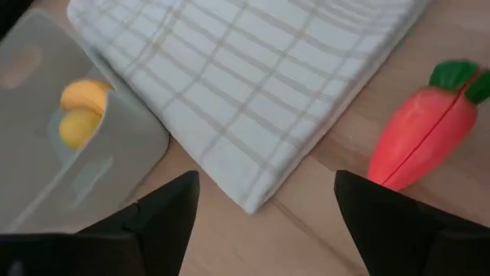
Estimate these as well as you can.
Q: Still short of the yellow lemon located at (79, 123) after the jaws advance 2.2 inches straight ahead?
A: Yes
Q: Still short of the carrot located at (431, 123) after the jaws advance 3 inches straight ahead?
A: No
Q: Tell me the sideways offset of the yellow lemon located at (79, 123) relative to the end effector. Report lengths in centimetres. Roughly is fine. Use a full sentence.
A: Centering the tool tip on the yellow lemon located at (79, 123) calls for a sideways translation of 17 centimetres left.
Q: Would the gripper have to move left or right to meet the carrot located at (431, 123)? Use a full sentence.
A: To reach the carrot located at (431, 123), the hand has to go right.
